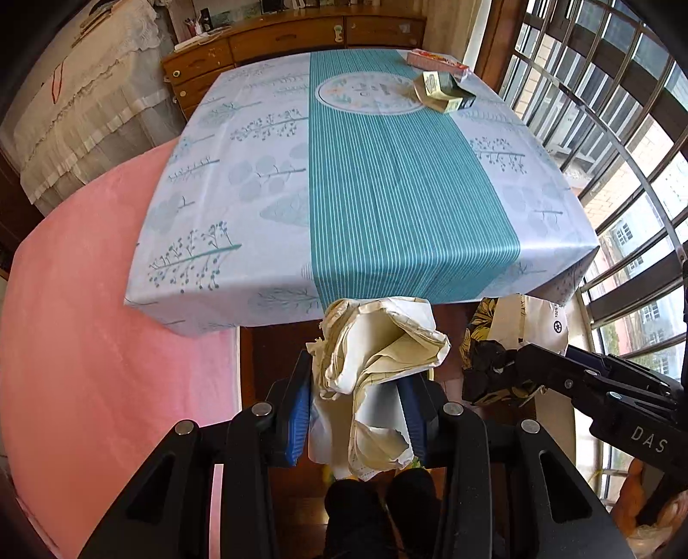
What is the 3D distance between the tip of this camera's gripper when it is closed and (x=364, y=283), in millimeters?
153

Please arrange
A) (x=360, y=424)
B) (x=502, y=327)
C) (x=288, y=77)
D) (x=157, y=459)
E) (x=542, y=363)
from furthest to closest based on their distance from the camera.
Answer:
1. (x=288, y=77)
2. (x=502, y=327)
3. (x=542, y=363)
4. (x=360, y=424)
5. (x=157, y=459)

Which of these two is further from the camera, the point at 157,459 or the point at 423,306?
the point at 423,306

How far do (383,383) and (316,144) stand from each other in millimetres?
331

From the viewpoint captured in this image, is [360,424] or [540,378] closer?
[360,424]

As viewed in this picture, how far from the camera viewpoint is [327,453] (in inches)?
3.96

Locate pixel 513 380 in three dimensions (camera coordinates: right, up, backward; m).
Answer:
(0.098, -0.053, -0.136)

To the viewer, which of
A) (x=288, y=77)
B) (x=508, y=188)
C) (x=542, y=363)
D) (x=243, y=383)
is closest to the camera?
(x=542, y=363)

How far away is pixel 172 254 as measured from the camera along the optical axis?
0.258 meters

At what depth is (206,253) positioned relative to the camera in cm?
25.7

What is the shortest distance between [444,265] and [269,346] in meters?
0.724

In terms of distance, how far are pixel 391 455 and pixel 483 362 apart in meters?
0.090

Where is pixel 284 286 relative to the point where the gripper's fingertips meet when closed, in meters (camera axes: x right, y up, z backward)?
(-0.069, 0.044, -0.126)

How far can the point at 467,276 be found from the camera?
0.291 metres

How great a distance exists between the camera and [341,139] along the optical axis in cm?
31.8

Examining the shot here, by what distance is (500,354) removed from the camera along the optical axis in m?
0.140

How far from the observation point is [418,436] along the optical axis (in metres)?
0.075

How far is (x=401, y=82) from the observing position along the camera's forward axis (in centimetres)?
39.7

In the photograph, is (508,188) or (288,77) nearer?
(508,188)

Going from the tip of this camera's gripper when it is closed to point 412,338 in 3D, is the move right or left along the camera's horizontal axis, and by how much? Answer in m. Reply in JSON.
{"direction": "right", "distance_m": 0.021}

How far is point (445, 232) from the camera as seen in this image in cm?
26.4

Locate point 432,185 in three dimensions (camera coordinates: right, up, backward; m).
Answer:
(0.093, 0.131, -0.288)

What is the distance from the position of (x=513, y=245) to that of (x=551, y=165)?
0.241 metres

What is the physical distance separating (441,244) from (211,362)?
1.449 feet

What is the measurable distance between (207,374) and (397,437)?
44.4 centimetres

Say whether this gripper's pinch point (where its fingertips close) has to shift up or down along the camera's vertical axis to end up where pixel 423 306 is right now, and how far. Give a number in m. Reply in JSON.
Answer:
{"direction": "up", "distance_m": 0.030}

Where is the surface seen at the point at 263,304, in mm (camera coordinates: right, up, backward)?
(-102, -10, -286)
